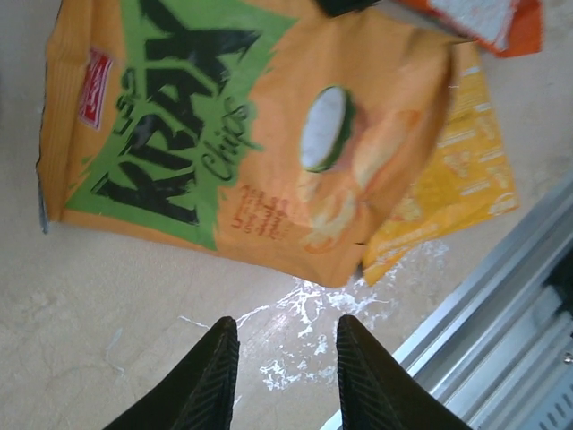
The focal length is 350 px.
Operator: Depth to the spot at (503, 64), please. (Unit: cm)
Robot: The camera is 27.1 centimetres from the spot at (503, 64).
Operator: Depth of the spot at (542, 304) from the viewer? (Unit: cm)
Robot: It's 29.5 centimetres away.
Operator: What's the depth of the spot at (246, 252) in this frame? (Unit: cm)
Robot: 19.0 centimetres, roughly.
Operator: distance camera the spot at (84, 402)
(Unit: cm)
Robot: The depth is 19.8 centimetres.
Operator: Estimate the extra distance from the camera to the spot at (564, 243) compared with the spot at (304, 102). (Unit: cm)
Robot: The spot at (564, 243) is farther by 13.8 centimetres.
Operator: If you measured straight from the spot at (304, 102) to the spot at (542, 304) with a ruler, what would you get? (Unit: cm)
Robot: Looks like 28.1 centimetres.
